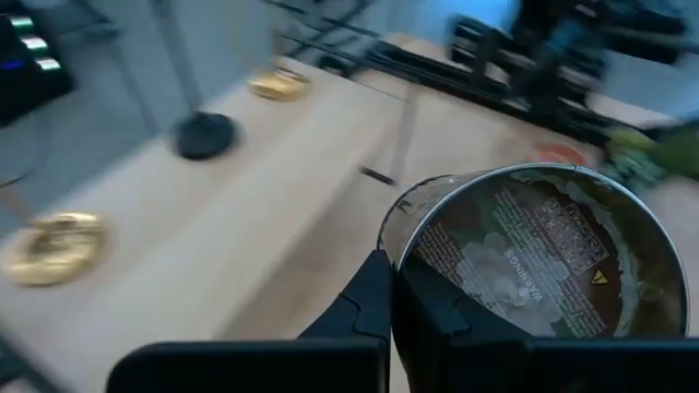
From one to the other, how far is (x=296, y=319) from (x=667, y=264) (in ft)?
1.15

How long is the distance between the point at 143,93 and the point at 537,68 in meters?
2.25

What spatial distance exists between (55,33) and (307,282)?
296.7 cm

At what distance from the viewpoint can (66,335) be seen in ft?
0.78

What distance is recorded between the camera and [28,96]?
6.173 feet

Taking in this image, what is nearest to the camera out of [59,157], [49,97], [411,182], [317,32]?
[411,182]

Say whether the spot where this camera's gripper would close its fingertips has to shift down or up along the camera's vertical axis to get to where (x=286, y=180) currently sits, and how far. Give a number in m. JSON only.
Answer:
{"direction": "up", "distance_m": 0.038}

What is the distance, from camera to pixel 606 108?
2.268 ft

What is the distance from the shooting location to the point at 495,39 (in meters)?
0.40

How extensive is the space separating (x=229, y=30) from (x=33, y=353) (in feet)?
9.25

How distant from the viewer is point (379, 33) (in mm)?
2643

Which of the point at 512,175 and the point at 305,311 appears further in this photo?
the point at 305,311

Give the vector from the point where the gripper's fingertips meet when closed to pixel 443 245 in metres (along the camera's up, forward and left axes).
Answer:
(0.004, 0.012, -0.021)

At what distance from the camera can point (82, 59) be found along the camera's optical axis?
2237 millimetres

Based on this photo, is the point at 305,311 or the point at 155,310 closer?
the point at 155,310

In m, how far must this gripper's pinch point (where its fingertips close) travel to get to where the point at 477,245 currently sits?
0.04

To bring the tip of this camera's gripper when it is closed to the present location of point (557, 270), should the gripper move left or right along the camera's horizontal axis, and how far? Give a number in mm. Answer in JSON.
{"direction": "right", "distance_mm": 63}

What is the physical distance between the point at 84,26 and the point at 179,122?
2.90 m

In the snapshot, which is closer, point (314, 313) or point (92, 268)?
point (92, 268)

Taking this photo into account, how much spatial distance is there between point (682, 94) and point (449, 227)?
1049 millimetres

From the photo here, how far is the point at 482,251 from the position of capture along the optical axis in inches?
4.91

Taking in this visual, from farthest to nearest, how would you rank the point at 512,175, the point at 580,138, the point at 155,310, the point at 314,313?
the point at 580,138 > the point at 314,313 > the point at 155,310 > the point at 512,175

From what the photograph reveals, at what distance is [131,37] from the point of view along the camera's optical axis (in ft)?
8.00

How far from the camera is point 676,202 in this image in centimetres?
54.8

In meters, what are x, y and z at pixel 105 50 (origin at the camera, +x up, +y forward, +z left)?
(0.992, 2.318, 1.638)

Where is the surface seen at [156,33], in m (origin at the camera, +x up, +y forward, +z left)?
(1.196, 2.504, 1.400)

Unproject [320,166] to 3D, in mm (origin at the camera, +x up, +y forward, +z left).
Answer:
(34, 351, 32)
